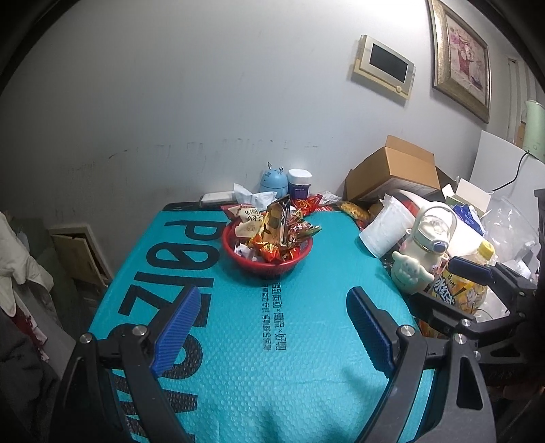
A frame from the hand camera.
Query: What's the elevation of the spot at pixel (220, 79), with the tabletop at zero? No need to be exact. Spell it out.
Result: Three hundred seventy-three millimetres
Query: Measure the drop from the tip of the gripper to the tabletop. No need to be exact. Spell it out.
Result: One hundred ninety-six millimetres
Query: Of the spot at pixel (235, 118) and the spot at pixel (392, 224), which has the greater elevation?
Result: The spot at pixel (235, 118)
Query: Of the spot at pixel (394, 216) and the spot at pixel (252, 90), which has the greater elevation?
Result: The spot at pixel (252, 90)
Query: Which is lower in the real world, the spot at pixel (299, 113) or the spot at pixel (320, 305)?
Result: The spot at pixel (320, 305)
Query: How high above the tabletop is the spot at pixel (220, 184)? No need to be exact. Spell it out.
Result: Forty millimetres
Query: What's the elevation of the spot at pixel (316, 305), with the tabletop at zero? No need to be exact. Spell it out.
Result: Zero millimetres
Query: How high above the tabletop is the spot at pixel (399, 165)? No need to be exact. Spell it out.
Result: One hundred ninety-one millimetres
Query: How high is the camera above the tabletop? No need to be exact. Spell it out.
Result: Three hundred millimetres
